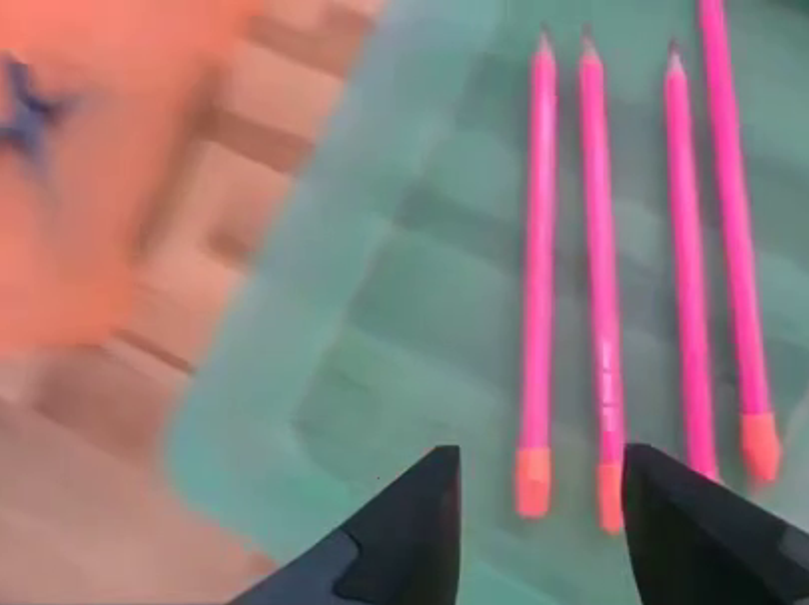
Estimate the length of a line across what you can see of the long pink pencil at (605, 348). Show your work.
Physical size ≈ 18.5 cm
Edges: (592, 42), (614, 531)
Apparent size = √((614 − 592)² + (531 − 42)²) = 489 px
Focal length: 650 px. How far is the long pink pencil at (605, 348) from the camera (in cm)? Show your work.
Depth = focal length × physical size / apparent size = 650 × 18.5 / 489 = 24.6 cm
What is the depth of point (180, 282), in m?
0.266
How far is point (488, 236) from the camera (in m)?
0.250
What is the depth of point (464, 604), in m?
0.246
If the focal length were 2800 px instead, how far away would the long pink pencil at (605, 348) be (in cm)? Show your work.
Depth = focal length × physical size / apparent size = 2800 × 18.5 / 489 = 105.9 cm
